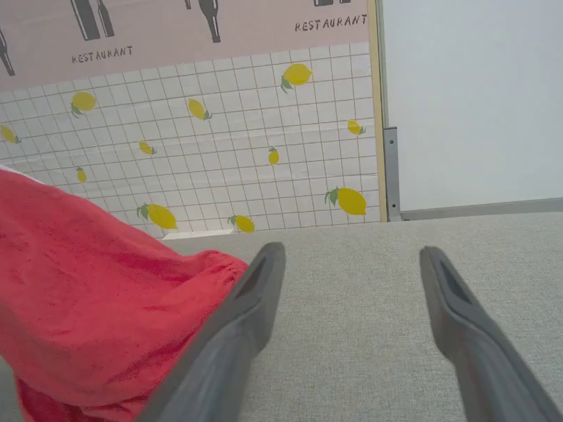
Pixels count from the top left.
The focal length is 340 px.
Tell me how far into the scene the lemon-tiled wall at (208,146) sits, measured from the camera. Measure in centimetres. 99.0 centimetres
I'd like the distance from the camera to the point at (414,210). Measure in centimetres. 109.2 centimetres
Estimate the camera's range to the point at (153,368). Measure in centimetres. 20.8 centimetres
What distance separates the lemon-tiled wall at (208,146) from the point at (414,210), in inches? 26.3 inches
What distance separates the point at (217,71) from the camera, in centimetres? 90.3 centimetres
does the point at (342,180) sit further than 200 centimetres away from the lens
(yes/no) no
